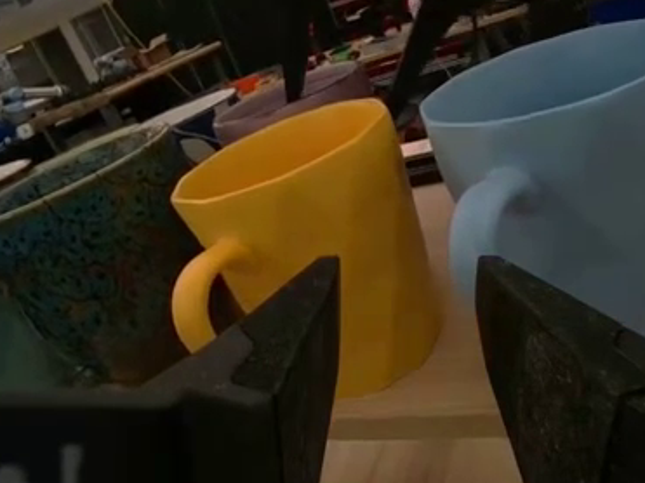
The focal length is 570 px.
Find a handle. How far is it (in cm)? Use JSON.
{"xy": [226, 252], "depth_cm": 19.2}
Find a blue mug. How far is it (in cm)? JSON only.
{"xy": [569, 127], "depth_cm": 15.0}
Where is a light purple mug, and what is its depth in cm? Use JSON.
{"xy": [338, 84], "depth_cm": 30.2}
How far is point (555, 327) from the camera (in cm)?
7.4
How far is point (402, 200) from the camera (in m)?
0.219
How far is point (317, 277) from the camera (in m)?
0.093
